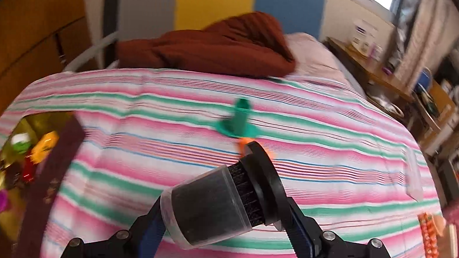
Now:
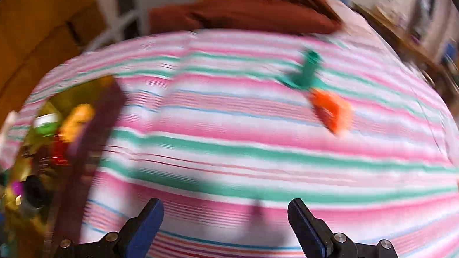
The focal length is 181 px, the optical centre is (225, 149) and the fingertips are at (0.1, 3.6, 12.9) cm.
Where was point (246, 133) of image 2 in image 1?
[168, 178]
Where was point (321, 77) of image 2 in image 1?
[258, 123]
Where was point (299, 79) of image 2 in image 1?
[232, 126]
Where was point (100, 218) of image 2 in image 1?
[57, 235]
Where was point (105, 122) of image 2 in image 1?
[66, 153]
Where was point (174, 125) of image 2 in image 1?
[115, 166]
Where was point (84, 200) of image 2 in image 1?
[46, 218]
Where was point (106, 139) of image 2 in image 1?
[65, 169]
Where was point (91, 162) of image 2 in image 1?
[53, 186]
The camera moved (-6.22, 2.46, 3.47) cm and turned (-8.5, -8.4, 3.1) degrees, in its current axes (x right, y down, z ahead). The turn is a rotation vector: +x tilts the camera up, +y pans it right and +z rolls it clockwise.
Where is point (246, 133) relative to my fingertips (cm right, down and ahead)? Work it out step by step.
Same point in image 1: (168, 178)
Lens distortion: too large to triangulate
Depth by eye ≈ 20.0 cm
Right of the camera = (x − centre x) × depth ÷ focal length = (246 − 225) × 20.0 ÷ 181 = 2.3 cm
Down from the camera = (y − centre y) × depth ÷ focal length = (133 − 149) × 20.0 ÷ 181 = -1.8 cm
Offset = (right, down, depth) − fingertips = (2.3, -1.8, 20.0) − (0.1, 3.6, 12.9) = (2.2, -5.4, 7.1) cm
Between the fingers? no
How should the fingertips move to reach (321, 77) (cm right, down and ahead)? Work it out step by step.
Same point in image 1: (258, 123)
Lens distortion: too large to triangulate
Depth by eye ≈ 24.9 cm
Right of the camera ≈ 15.9 cm
Down from the camera ≈ -11.9 cm
Offset = (right, down, depth) − fingertips = (15.9, -11.9, 24.9) − (0.1, 3.6, 12.9) = (15.8, -15.5, 12.0) cm
Between the fingers? no
